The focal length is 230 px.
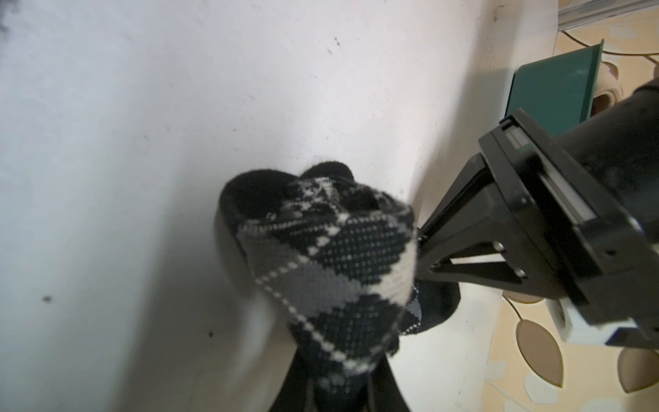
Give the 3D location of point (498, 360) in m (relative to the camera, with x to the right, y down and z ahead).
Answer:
(0.373, 0.351, 0.540)

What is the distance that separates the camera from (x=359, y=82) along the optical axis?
0.115 metres

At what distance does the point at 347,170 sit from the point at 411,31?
95 mm

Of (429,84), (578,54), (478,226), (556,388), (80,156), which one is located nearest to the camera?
(80,156)

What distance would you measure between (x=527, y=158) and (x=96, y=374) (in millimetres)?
173

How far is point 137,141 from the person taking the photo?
61 mm

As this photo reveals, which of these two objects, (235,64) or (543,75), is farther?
(543,75)

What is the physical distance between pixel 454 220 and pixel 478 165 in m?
0.033

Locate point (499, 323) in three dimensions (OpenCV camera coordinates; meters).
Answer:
(0.387, 0.276, 0.553)

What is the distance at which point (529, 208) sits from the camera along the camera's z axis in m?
0.096

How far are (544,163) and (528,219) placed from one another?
0.026 metres

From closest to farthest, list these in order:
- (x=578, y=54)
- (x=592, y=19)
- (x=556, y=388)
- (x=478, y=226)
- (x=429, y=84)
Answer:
(x=478, y=226), (x=429, y=84), (x=578, y=54), (x=556, y=388), (x=592, y=19)

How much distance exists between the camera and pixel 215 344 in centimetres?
8.6

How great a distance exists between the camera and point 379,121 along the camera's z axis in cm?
13.1

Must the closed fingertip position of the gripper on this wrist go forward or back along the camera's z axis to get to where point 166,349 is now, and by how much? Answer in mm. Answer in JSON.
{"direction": "back", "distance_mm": 20}

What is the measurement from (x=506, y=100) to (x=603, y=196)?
0.319 m

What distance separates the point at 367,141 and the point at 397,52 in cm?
5.4

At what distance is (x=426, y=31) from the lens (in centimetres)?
15.3

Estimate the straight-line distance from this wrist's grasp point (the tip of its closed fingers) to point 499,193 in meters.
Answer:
0.094

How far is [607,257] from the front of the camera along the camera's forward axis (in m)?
0.076

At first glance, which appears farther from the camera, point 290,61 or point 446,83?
point 446,83

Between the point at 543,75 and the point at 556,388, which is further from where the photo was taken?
the point at 556,388

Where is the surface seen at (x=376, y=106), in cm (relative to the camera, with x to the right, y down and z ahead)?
(2.1, -4.8, 12.7)

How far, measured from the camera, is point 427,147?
0.175m

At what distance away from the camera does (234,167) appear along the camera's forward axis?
80 millimetres

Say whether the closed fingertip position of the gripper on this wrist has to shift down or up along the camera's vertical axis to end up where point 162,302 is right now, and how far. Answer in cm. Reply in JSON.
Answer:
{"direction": "up", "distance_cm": 2.1}

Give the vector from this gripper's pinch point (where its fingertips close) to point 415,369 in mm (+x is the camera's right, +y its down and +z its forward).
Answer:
(77, 105, 132)
